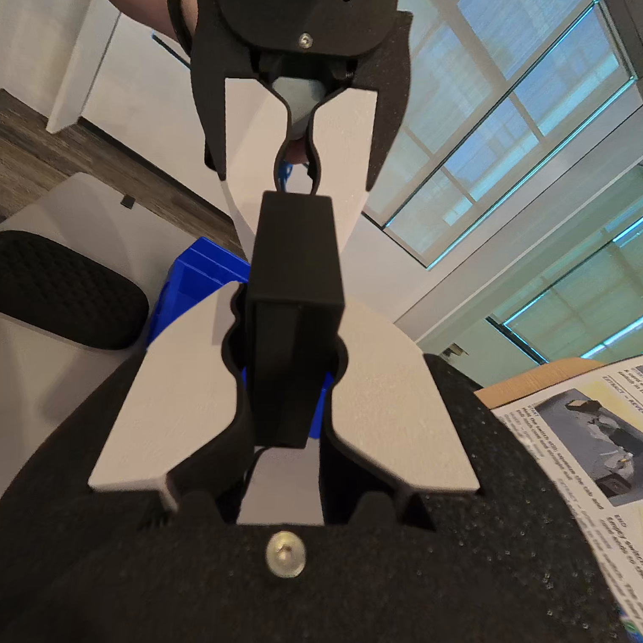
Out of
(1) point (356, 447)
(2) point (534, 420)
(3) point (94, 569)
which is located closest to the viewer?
(3) point (94, 569)

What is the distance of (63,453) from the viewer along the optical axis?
6.1 cm

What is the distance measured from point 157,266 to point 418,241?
3273 mm

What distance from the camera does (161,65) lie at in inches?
85.52

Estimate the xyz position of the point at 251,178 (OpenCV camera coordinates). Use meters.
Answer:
(-0.031, -0.062, 0.144)

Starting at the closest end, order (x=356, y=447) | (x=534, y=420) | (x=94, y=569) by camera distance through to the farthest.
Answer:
(x=94, y=569) → (x=356, y=447) → (x=534, y=420)

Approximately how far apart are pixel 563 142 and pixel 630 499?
368.2 cm

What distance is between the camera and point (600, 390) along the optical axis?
447 mm

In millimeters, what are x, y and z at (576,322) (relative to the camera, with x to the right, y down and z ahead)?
(3167, 3, 4669)

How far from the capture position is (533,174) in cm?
324.8

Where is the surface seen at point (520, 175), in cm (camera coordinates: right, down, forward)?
(176.5, -133.2, 327.8)

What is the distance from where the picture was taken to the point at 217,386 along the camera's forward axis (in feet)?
0.258

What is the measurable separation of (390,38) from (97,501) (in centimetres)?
18.6

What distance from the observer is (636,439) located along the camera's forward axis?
0.402 meters

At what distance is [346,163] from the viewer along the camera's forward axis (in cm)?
15.0

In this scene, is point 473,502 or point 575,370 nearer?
point 473,502

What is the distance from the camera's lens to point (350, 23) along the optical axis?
13.7 cm

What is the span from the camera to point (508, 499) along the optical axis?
0.064 metres

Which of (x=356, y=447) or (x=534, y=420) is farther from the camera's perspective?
(x=534, y=420)

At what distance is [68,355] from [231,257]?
10.38 inches

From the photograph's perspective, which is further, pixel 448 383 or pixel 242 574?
pixel 448 383

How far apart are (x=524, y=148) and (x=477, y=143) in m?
0.446

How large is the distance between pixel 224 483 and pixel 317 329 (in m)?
0.040
